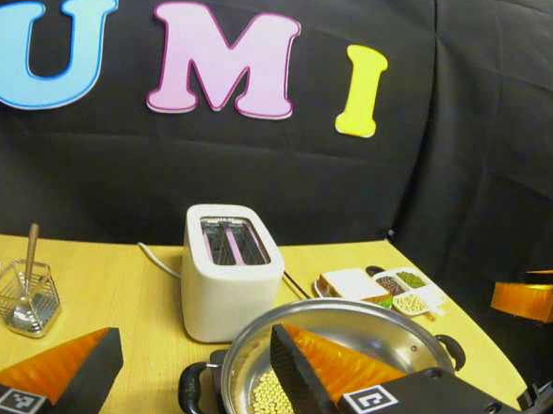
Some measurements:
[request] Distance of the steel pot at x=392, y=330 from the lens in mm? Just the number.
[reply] 342
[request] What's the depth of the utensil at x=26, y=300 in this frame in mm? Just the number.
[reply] 290
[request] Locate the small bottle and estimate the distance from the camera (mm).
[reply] No small bottle in view
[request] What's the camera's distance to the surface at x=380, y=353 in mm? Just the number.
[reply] 336
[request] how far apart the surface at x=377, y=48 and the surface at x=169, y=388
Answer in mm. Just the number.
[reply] 1001
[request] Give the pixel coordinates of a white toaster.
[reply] x=232, y=269
